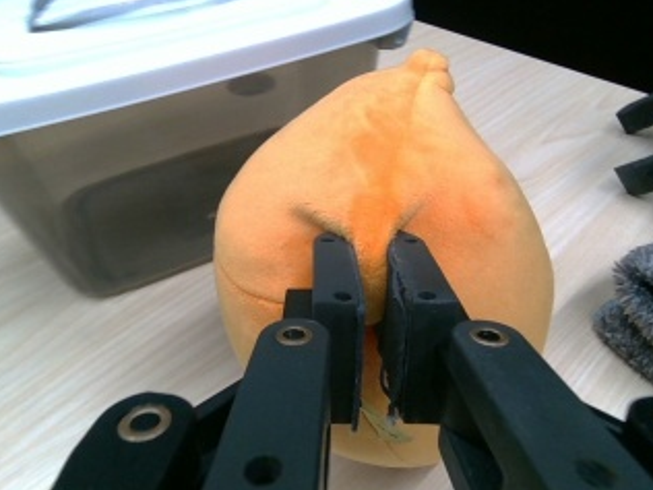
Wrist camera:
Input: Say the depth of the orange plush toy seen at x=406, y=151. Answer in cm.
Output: about 12 cm
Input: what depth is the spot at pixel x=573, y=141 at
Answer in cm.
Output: about 36 cm
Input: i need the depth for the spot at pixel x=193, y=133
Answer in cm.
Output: about 22 cm
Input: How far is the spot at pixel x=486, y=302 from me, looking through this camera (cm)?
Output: about 13 cm
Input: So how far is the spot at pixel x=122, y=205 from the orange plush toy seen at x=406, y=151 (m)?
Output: about 0.16 m
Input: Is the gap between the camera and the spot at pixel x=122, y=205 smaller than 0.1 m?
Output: no
